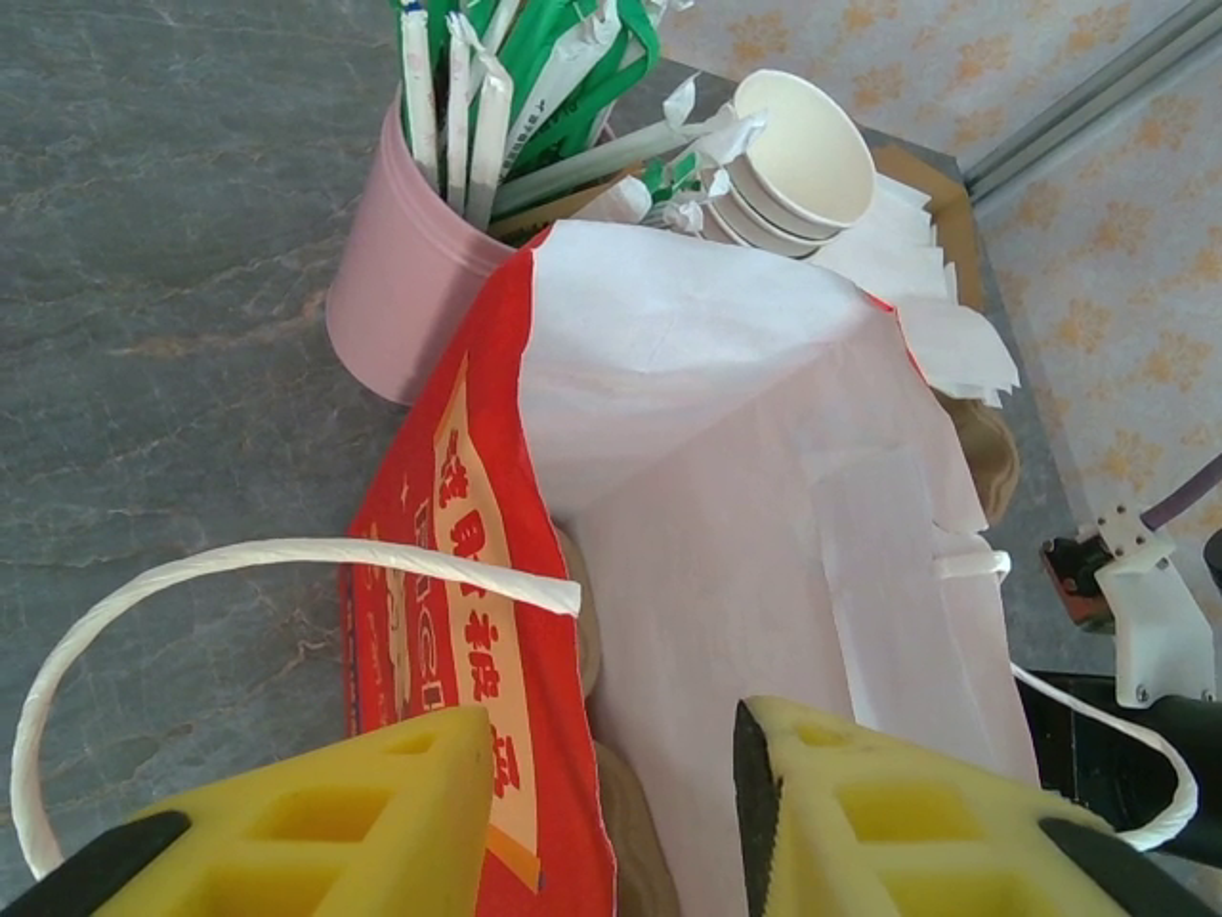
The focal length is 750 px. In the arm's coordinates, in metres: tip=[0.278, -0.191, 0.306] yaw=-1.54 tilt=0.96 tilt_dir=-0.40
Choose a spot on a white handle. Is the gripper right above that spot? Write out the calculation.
White handle: pixel (558, 597)
Spot straight below the gripper: (286, 762)
Error right in the image ≈ 0.006 m
Error up in the image ≈ 0.023 m
Image right, in the arm's axes = (cos(yaw), sin(yaw)) = (cos(-1.54), sin(-1.54)) = (0.031, -1.000)
Image up, in the arm's axes = (-sin(yaw), cos(yaw)) = (1.000, 0.031)
Move = error right × image right + error up × image up = 0.006 × (0.031, -1.000) + 0.023 × (1.000, 0.031) = (0.023, -0.005) m
New position = tip + move = (0.278, -0.191) + (0.023, -0.005) = (0.301, -0.196) m
Length of the move = √(0.023² + (-0.005)²) = 0.024 m
Lined up (within 0.02 m)? 0.024 ≥ 0.02, so no
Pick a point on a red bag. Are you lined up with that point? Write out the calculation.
Red bag: pixel (434, 644)
Spot straight below the gripper: (286, 762)
Error right in the image ≈ 0.004 m
Error up in the image ≈ 0.024 m
Image right, in the arm's axes = (cos(yaw), sin(yaw)) = (cos(-1.54), sin(-1.54)) = (0.031, -1.000)
Image up, in the arm's axes = (-sin(yaw), cos(yaw)) = (1.000, 0.031)
Move = error right × image right + error up × image up = 0.004 × (0.031, -1.000) + 0.024 × (1.000, 0.031) = (0.024, -0.003) m
New position = tip + move = (0.278, -0.191) + (0.024, -0.003) = (0.302, -0.194) m
Length of the move = √(0.024² + (-0.003)²) = 0.024 m
Lined up (within 0.02 m)? 0.024 ≥ 0.02, so no
